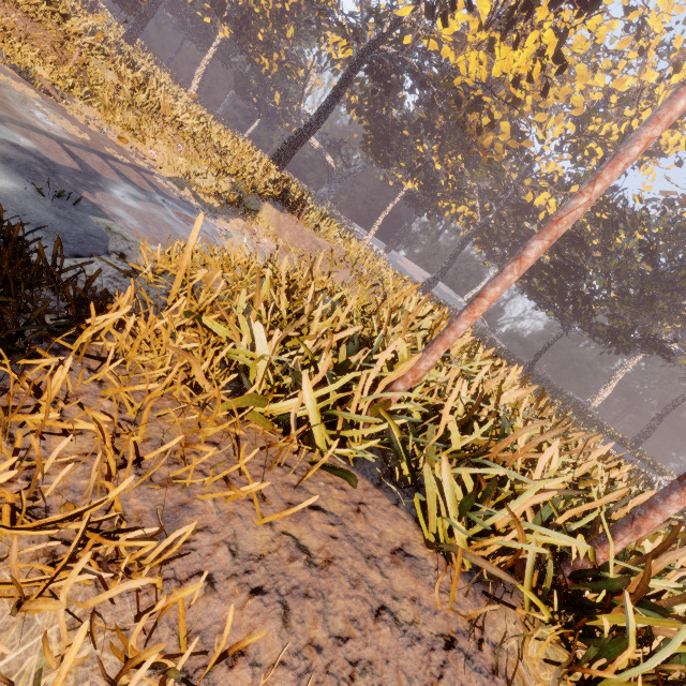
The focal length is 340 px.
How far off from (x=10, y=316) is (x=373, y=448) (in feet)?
10.1

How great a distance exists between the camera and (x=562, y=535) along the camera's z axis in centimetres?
252

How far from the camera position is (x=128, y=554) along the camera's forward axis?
1507 millimetres

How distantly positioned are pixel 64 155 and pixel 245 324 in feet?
22.2

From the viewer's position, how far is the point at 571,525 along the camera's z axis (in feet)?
10.5

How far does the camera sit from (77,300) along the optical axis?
286 centimetres

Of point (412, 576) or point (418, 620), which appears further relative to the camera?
point (412, 576)

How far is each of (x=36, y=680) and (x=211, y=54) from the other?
5825cm

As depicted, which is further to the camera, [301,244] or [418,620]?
[301,244]

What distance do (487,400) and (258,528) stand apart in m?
3.82

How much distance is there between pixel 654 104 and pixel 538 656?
52856 millimetres

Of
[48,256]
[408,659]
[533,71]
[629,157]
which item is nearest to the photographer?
[408,659]

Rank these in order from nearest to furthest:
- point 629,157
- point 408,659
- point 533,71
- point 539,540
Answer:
point 408,659, point 629,157, point 539,540, point 533,71

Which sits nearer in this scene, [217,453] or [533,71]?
[217,453]

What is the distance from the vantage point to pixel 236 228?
12414mm

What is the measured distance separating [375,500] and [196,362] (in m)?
1.89

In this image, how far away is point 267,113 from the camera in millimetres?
63969

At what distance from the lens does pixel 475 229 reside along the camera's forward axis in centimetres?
4356

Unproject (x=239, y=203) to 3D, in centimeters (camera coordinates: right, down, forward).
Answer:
(-389, -526, 1291)

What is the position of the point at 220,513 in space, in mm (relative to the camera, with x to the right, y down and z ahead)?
(-721, 1004, 2014)

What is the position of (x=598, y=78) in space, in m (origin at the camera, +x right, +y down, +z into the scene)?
(26.20, -27.08, 35.16)

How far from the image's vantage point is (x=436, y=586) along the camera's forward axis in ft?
7.35

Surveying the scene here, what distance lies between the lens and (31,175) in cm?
551
